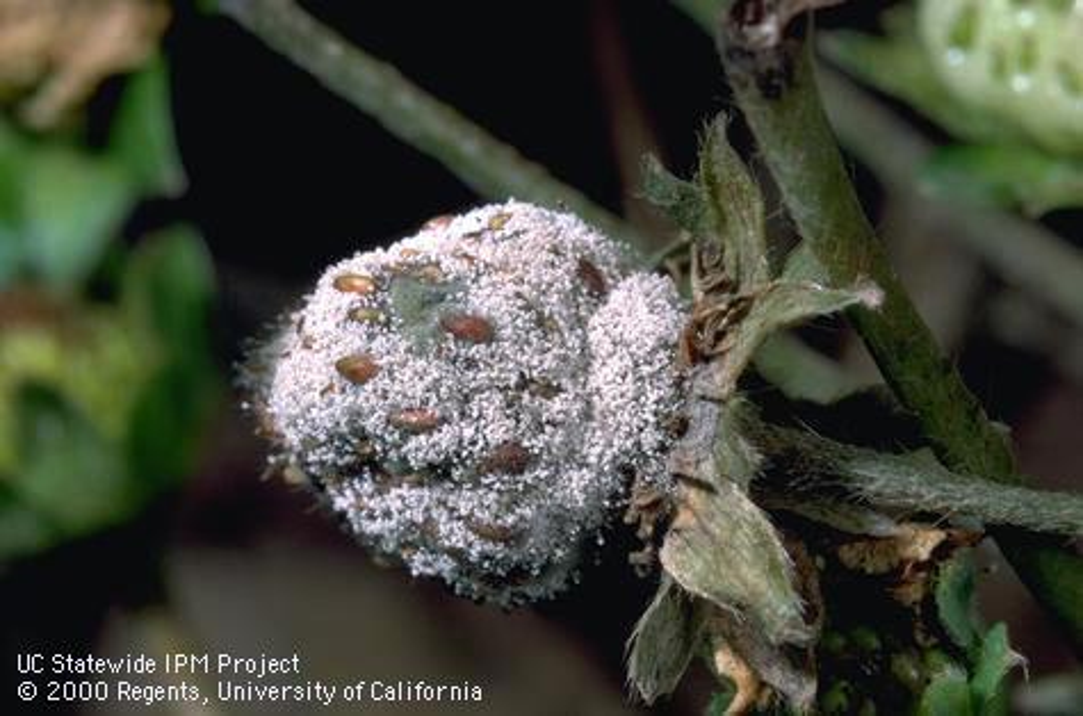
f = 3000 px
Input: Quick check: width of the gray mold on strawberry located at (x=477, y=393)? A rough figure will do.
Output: It measures about 20 millimetres.
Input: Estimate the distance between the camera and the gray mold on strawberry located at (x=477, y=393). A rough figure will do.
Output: Approximately 152 millimetres.
